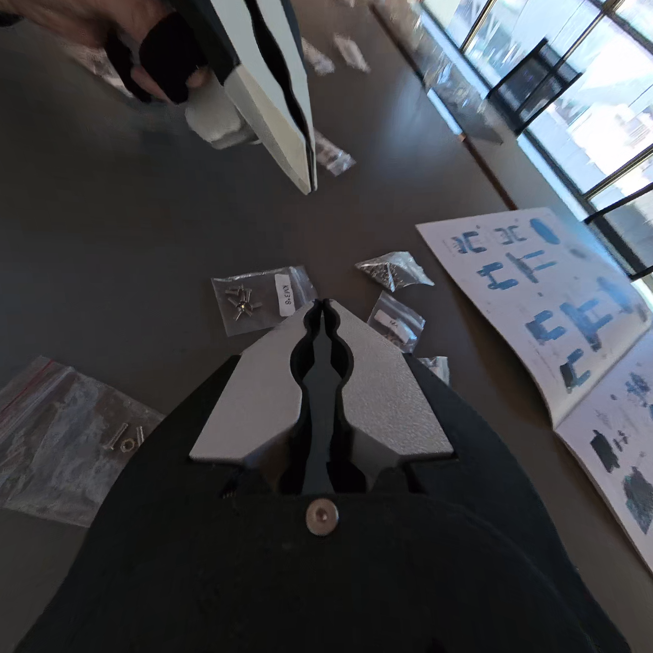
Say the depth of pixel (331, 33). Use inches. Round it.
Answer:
The camera is 16 in from pixel (331, 33).
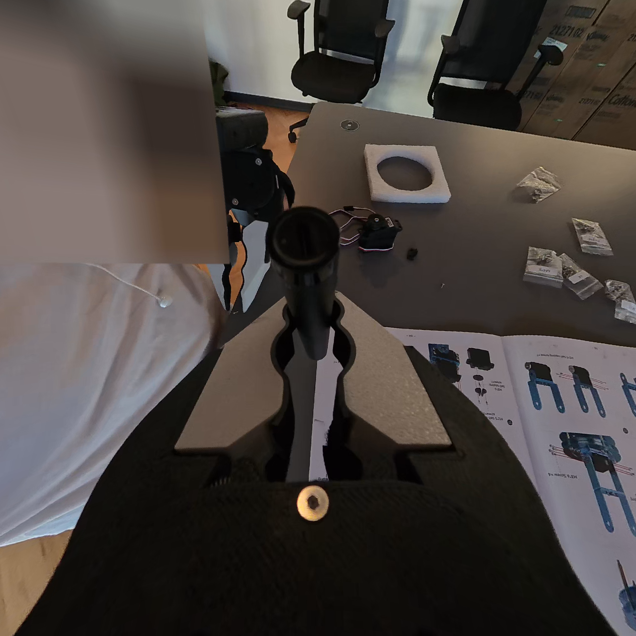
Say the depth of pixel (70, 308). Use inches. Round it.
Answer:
The camera is 8 in from pixel (70, 308).
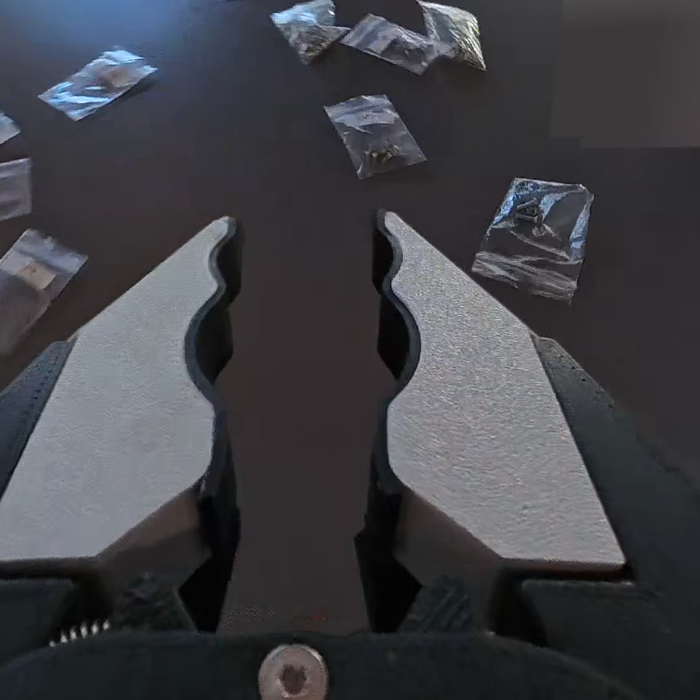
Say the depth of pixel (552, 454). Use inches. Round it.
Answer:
The camera is 3 in from pixel (552, 454).
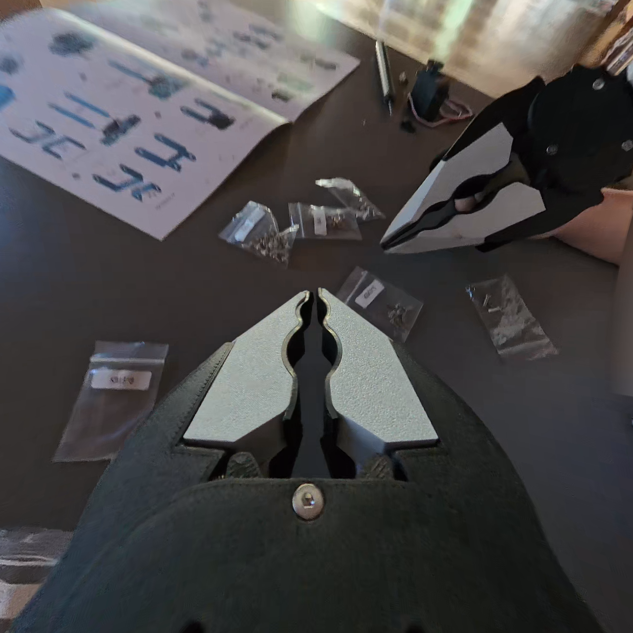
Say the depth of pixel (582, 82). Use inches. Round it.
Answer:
The camera is 6 in from pixel (582, 82).
